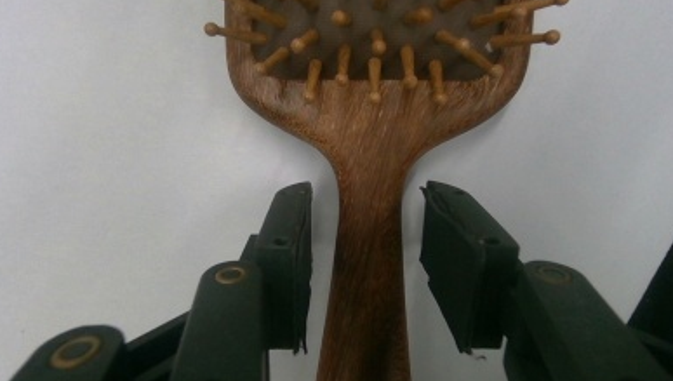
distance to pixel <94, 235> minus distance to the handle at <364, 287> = 2.2 cm.
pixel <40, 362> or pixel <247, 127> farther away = Pixel <247, 127>.
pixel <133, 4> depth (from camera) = 12.0 cm.
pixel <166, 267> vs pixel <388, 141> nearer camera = Pixel <388, 141>.
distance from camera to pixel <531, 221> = 11.5 cm.
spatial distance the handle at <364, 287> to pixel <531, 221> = 5.6 cm.
